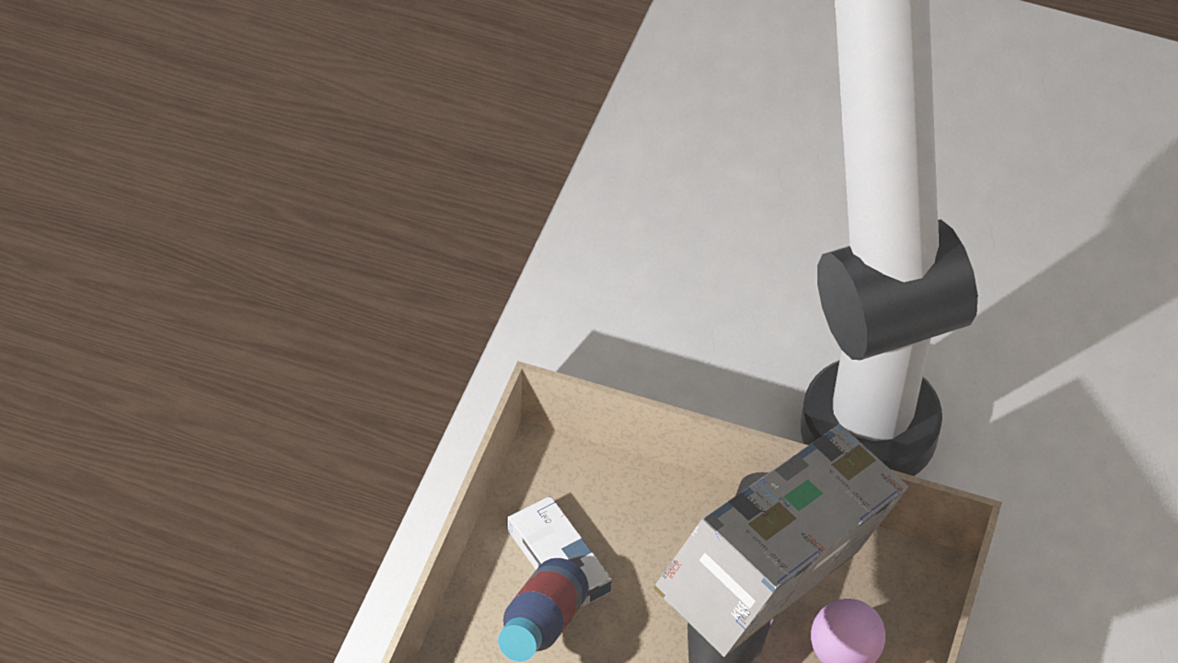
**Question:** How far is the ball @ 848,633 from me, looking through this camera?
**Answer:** 1.91 meters

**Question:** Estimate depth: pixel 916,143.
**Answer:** 1.84 meters

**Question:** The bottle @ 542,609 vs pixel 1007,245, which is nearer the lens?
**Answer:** the bottle @ 542,609

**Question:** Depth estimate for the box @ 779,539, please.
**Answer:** 1.80 meters

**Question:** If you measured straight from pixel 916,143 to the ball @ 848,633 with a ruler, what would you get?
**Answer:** 0.37 meters

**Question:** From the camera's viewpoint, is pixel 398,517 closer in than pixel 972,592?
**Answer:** no

